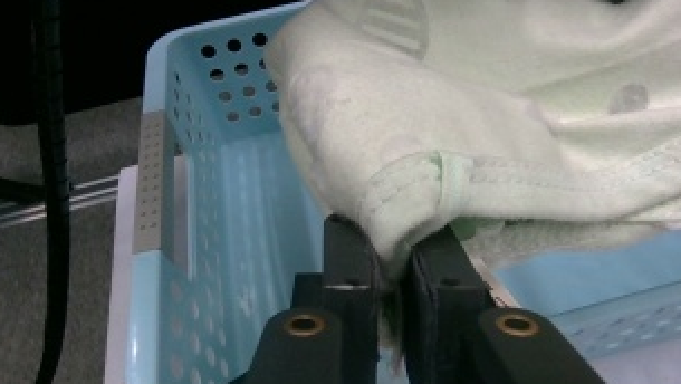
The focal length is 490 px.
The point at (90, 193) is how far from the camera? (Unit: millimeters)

1253 millimeters

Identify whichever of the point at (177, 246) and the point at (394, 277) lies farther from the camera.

the point at (177, 246)

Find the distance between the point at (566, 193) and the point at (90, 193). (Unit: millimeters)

1346 millimeters

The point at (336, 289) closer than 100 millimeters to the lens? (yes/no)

yes

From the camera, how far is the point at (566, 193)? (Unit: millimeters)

99 millimeters

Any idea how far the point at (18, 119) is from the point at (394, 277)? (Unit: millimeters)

1554 millimeters

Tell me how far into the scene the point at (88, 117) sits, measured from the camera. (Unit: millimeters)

1453 millimeters

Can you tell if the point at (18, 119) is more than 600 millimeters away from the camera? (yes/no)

yes

